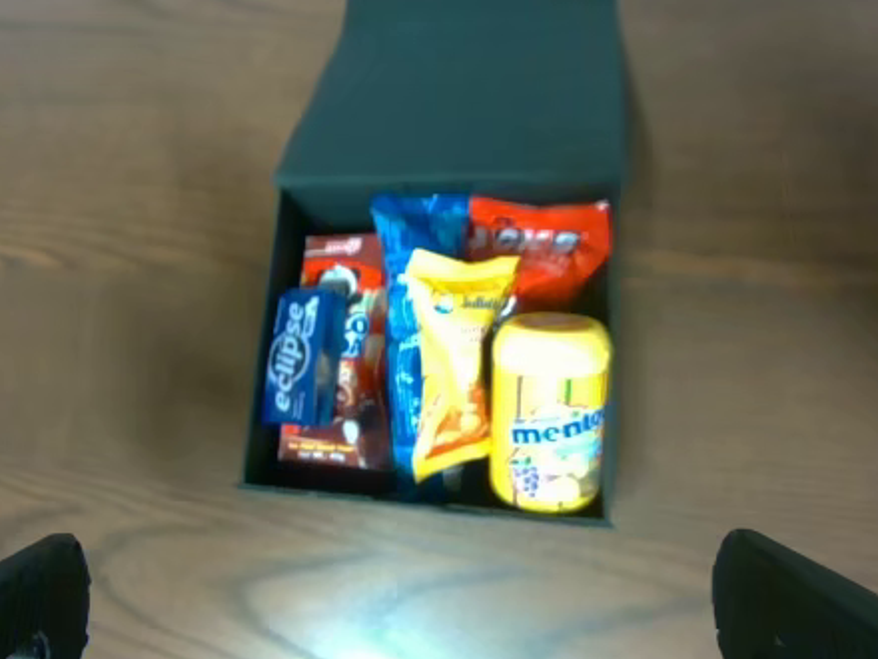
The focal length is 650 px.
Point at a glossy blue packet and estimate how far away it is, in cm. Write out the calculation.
Pixel: (306, 348)
Opposite edges: (295, 422), (315, 288)
Size in pixels = sqrt((315 - 295)^2 + (422 - 288)^2) = 135 px
Real size ≈ 7.6 cm
Distance = focal length * real size / size in pixels = 650 * 7.6 / 135 = 36.6 cm
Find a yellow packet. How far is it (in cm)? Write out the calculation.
Pixel: (457, 288)
Opposite edges: (449, 466), (462, 263)
Size in pixels = sqrt((462 - 449)^2 + (466 - 263)^2) = 203 px
Real size ≈ 10.8 cm
Distance = focal length * real size / size in pixels = 650 * 10.8 / 203 = 34.6 cm
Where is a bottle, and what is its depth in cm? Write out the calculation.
Pixel: (549, 388)
Opposite edges: (540, 512), (555, 315)
Size in pixels = sqrt((555 - 540)^2 + (512 - 315)^2) = 198 px
Real size ≈ 9.9 cm
Distance = focal length * real size / size in pixels = 650 * 9.9 / 198 = 32.5 cm
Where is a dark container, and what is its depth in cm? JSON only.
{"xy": [469, 102], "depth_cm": 40.6}
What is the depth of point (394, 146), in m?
0.391
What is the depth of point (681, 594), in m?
0.360
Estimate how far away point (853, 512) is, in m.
0.349
